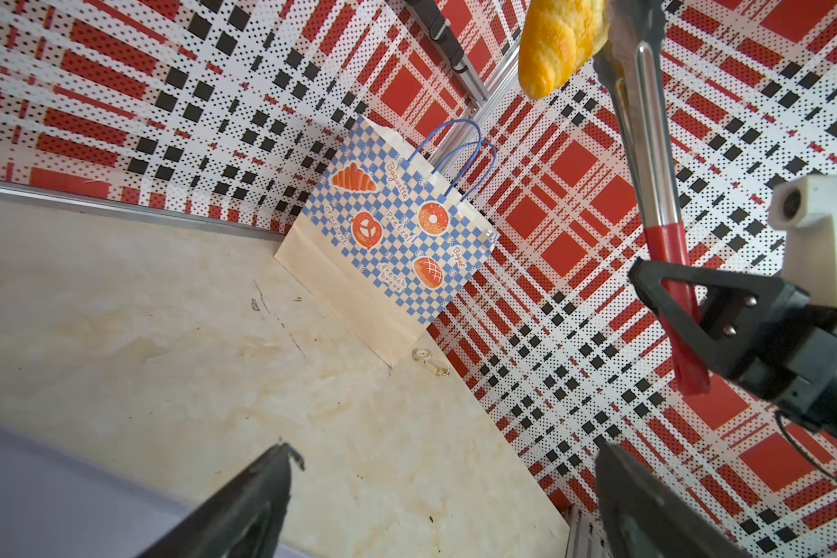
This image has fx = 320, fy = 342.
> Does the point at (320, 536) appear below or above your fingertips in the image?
below
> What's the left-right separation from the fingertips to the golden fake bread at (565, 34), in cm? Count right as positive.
9.0
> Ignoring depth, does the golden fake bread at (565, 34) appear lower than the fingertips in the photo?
no
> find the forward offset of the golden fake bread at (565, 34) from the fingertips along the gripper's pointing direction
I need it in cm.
21.4
